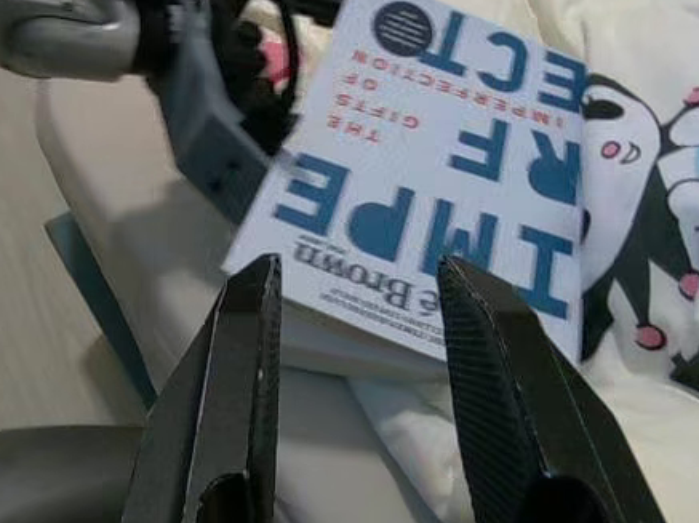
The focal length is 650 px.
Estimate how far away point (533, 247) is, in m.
0.25
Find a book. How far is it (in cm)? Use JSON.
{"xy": [432, 147], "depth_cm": 27.9}
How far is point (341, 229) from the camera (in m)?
0.25
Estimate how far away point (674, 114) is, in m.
0.29
